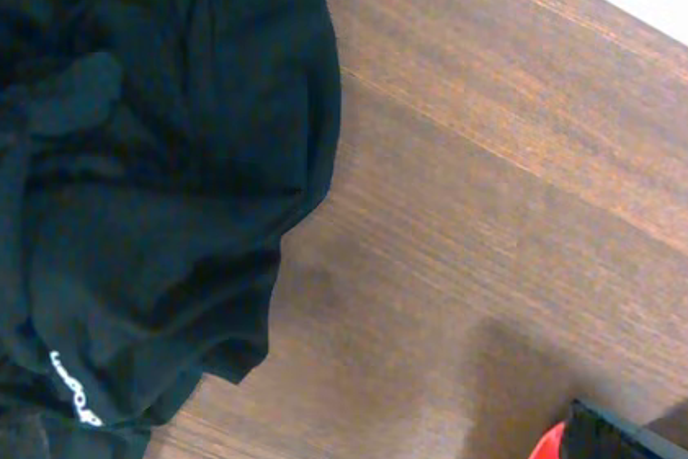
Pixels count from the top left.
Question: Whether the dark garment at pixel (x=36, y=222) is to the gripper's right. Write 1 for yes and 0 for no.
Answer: 0

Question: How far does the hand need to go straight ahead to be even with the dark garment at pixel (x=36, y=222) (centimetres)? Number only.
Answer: 14.7

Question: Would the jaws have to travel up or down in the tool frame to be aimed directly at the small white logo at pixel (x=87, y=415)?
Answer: down

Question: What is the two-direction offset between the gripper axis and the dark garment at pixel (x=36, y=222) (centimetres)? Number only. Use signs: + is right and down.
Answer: -12.3, 2.5

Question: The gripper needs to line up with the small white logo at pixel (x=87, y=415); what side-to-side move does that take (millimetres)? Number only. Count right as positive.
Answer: -114

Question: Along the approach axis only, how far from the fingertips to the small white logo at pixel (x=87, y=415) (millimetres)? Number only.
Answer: 135

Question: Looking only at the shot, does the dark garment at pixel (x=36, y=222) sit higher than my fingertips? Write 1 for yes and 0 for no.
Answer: 1

